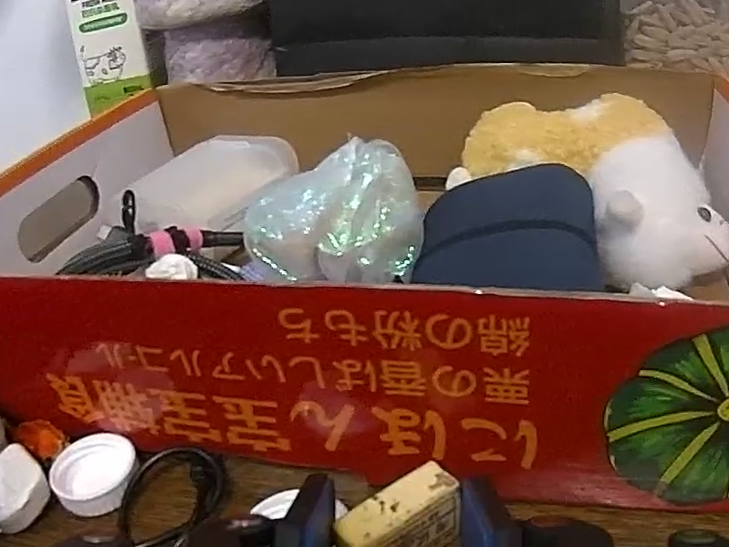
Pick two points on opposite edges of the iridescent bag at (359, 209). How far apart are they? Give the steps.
True size ≈ 6.6 cm
Edges: (247, 208), (423, 211)
Size in pixels = √((423 - 247)² + (211 - 208)²) = 176 px
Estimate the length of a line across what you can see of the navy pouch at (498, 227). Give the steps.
True size ≈ 6.6 cm
Edges: (423, 227), (596, 227)
Size in pixels = 596 - 423 = 173 px
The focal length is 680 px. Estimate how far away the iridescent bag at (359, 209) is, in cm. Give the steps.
Distance = focal length × true size / size in pixels = 680 × 6.6 / 176 = 25.5 cm
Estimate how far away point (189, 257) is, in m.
0.282
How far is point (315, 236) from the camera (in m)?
0.239
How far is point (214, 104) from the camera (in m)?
0.383
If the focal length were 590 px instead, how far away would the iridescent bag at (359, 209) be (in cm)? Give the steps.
Distance = focal length × true size / size in pixels = 590 × 6.6 / 176 = 22.1 cm
